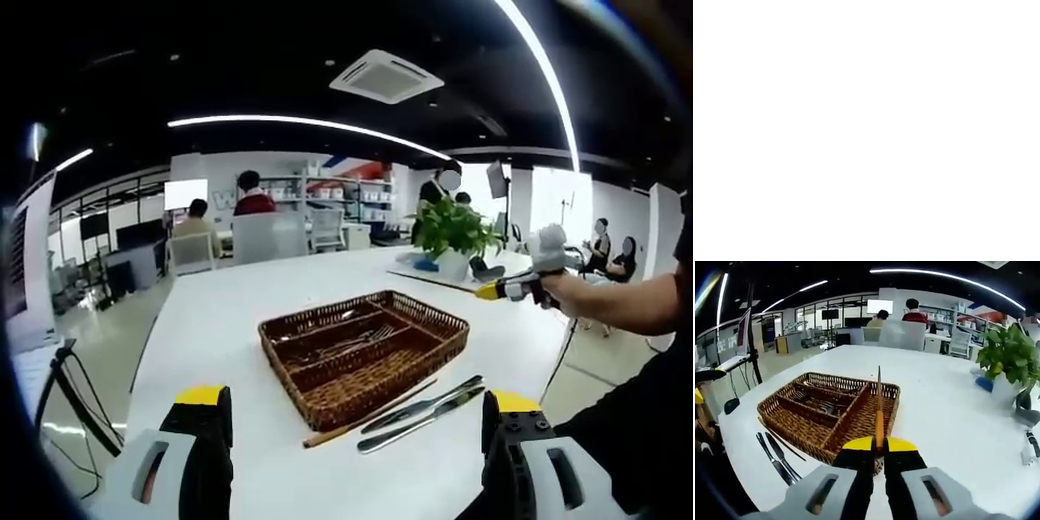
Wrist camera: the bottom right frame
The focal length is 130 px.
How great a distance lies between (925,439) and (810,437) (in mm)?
251

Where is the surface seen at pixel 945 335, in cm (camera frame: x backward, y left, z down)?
(-340.7, -259.7, -180.5)

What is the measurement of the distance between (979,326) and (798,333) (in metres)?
6.184

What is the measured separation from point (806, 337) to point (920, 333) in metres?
5.230

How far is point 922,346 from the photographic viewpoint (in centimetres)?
98.7

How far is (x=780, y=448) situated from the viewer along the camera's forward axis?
0.216 m

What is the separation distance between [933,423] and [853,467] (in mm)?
281

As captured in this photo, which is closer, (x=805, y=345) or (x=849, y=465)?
(x=849, y=465)

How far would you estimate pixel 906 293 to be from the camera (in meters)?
3.701

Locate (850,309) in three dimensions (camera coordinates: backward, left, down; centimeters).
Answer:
(-480.4, 84.9, -357.3)

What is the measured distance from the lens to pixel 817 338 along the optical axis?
16.257 feet

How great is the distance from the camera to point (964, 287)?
211.3cm

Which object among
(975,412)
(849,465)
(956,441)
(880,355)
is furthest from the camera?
(880,355)

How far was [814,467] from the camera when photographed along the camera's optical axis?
19.2 centimetres

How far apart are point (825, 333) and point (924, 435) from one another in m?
5.767

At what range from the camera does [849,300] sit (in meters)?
4.599

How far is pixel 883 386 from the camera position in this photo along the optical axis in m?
0.367

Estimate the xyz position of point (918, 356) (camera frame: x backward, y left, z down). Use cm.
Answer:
(-82.2, -35.9, -23.8)

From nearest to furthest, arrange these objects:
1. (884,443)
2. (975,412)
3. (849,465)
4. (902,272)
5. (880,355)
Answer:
(849,465), (884,443), (975,412), (880,355), (902,272)

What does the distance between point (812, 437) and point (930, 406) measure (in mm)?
328

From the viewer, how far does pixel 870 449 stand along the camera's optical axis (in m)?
0.088

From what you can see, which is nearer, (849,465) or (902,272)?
(849,465)

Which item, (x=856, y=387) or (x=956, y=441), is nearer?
(x=956, y=441)
